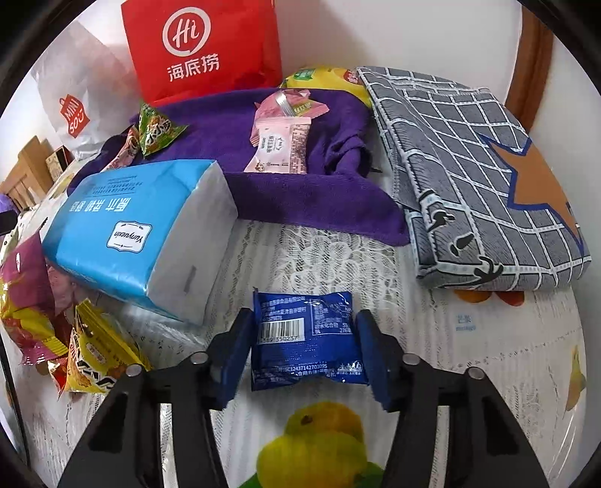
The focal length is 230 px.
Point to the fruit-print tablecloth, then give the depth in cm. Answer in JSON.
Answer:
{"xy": [469, 338], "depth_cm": 11.2}

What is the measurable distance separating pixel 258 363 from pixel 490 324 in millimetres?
149

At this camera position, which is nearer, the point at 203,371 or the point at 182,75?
the point at 203,371

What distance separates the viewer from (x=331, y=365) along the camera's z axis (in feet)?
0.318

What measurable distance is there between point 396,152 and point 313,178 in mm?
78

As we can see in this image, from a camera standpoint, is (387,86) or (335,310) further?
(387,86)

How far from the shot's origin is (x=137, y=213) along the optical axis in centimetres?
9.2

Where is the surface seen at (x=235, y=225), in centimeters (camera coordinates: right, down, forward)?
(-5.1, -2.2, 16.3)

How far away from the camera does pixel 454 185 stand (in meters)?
0.131

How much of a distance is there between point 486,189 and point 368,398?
0.631 feet

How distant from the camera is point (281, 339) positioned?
0.343 ft

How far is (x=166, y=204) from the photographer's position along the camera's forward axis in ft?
0.313

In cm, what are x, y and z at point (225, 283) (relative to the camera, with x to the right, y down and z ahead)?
(-4.9, 1.8, 13.7)

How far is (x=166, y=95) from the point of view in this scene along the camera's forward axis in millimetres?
257

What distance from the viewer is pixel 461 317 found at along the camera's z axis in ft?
0.394

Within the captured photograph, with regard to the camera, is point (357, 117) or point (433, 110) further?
point (433, 110)

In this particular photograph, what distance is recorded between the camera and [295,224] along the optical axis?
6.34 inches

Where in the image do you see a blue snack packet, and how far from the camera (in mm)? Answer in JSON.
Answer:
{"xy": [306, 342], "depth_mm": 103}

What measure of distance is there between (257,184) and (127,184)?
0.085 m
